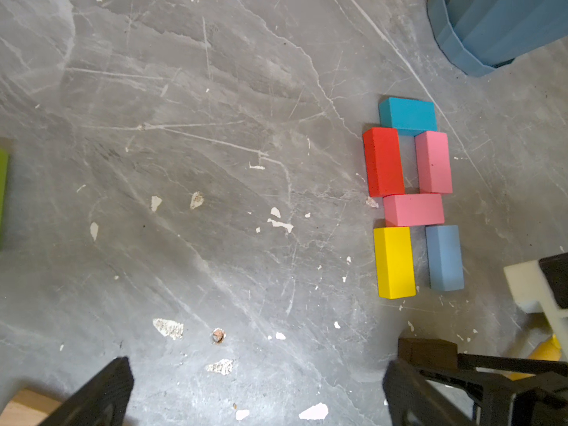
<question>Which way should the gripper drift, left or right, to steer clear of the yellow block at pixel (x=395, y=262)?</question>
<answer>left</answer>
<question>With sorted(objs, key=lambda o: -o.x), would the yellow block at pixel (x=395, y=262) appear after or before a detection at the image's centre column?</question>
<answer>before</answer>
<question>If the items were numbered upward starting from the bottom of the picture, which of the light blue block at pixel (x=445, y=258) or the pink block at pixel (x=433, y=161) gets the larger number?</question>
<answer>the pink block</answer>
